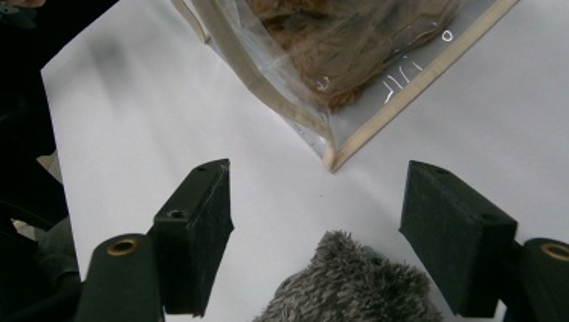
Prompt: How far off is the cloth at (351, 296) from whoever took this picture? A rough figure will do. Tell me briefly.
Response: Roughly 13 cm from the viewpoint.

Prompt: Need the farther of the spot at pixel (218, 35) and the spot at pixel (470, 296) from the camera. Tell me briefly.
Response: That would be the spot at pixel (218, 35).

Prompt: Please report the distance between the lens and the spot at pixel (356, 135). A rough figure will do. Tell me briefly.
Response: The spot at pixel (356, 135) sits about 23 cm away.

